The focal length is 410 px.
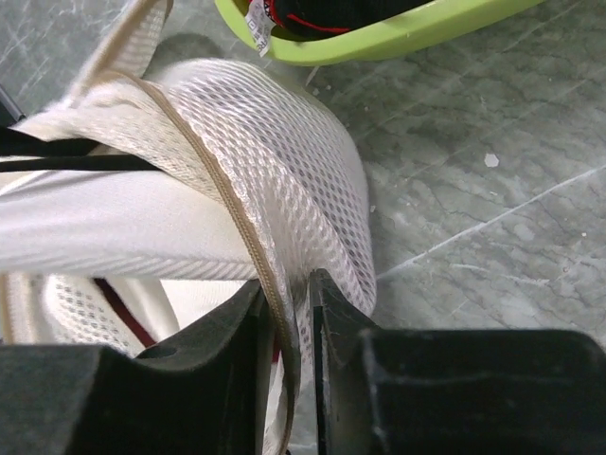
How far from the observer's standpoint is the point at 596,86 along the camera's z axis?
18.6 cm

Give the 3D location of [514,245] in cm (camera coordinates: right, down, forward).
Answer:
(10.7, 0.9, 20.6)

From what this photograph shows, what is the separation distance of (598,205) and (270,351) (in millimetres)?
169

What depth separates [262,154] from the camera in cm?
14.8

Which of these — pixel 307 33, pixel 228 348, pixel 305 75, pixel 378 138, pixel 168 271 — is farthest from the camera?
pixel 305 75

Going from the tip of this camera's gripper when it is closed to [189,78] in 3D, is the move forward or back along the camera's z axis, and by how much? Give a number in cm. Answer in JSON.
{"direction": "forward", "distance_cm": 2.8}

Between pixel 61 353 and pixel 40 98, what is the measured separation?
0.452 metres

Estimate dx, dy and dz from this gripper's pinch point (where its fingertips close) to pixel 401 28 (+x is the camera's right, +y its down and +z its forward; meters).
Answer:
(0.039, -0.091, 0.000)

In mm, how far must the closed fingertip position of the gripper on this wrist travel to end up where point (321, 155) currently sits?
57

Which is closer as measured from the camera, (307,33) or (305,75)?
(307,33)

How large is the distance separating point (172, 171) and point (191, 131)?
1.6cm

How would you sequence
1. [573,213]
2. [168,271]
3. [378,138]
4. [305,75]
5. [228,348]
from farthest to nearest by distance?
[305,75] → [378,138] → [573,213] → [168,271] → [228,348]

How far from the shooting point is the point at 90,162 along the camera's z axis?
0.153 metres

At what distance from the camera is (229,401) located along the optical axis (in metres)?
0.064

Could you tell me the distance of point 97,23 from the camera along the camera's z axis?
352 millimetres

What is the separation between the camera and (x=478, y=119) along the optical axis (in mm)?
211

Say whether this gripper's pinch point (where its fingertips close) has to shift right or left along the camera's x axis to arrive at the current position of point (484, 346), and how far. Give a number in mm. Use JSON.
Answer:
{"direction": "right", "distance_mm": 18}

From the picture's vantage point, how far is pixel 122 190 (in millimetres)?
147

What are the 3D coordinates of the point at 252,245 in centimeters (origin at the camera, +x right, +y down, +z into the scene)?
(-1.5, 0.6, 12.6)

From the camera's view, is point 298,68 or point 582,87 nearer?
point 582,87

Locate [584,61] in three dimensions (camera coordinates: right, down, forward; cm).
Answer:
(13.2, -7.8, 18.8)

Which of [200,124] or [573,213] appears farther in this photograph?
[573,213]

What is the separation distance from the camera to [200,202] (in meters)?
0.145

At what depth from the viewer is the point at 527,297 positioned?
204 millimetres

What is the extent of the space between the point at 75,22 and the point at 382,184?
322 mm

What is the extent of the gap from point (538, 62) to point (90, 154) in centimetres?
20.8

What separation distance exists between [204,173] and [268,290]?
50 mm
